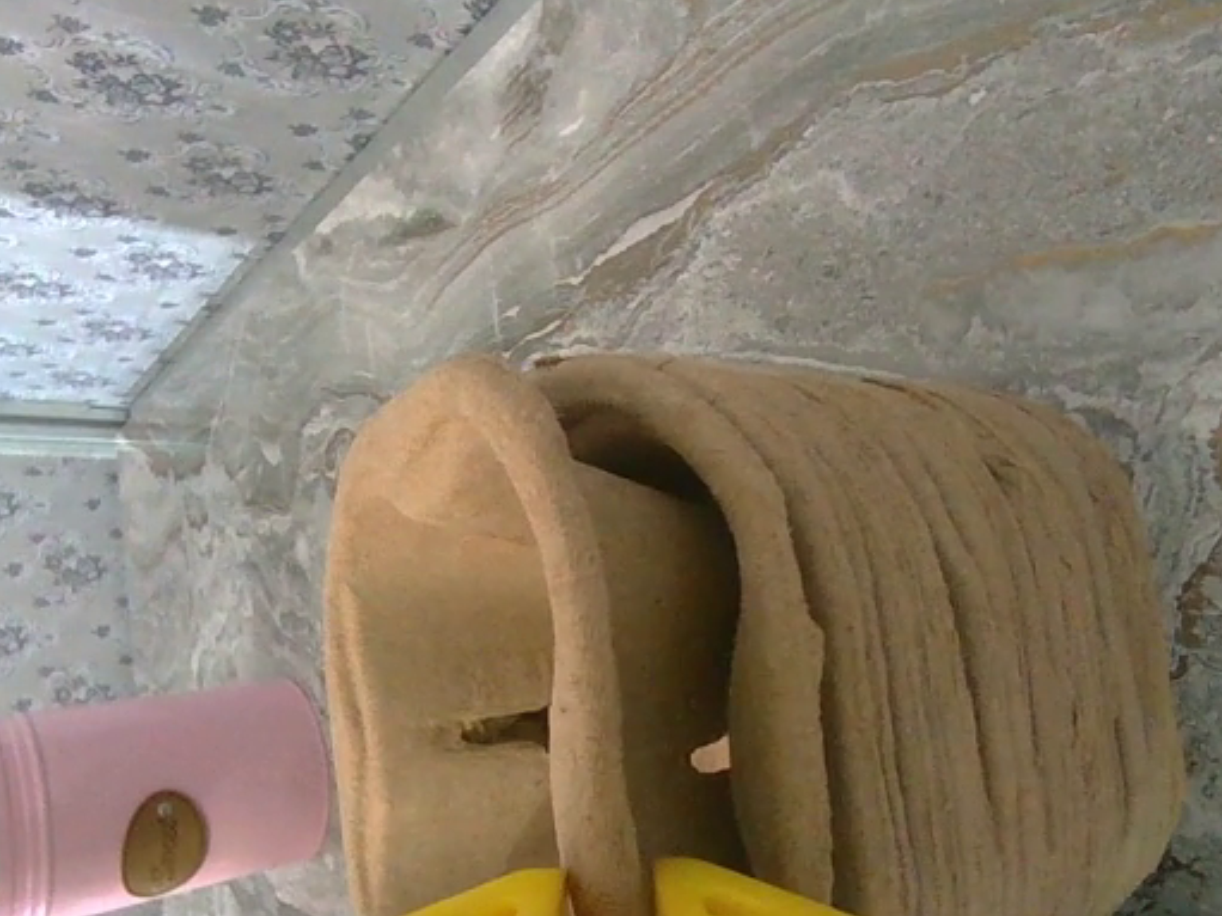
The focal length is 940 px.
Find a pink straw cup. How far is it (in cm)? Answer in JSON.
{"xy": [132, 802], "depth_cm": 43.9}
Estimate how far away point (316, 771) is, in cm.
50.0
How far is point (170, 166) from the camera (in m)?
0.485
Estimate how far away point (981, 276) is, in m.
0.223
